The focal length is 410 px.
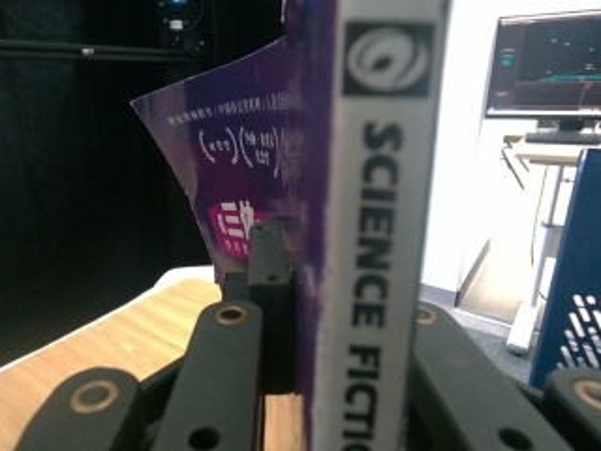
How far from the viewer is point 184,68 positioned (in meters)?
1.506

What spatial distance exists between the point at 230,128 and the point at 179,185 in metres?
1.533

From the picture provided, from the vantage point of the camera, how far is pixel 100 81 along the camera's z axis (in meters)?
1.236

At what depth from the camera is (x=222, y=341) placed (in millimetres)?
64

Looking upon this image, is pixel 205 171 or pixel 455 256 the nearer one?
pixel 205 171

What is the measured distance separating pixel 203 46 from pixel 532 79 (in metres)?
1.220

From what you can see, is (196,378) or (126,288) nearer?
(196,378)

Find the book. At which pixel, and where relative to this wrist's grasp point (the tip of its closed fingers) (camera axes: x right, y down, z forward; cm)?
(376,217), offset (0.8, -0.7, -7.1)

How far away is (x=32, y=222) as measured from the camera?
1.137m

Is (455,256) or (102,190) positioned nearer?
(102,190)

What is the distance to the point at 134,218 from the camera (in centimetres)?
144.8

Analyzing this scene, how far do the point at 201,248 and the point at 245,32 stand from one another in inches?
35.40

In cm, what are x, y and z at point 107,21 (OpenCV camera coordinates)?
(-60.2, -63.8, 122.1)

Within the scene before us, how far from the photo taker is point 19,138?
1.061 metres

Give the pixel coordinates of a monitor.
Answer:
(577, 61)

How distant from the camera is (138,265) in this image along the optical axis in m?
1.515

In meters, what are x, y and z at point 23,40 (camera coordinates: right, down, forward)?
(-0.742, -0.497, 1.025)

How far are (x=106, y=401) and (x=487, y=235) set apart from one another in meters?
2.517

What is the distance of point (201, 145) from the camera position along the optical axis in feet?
0.528
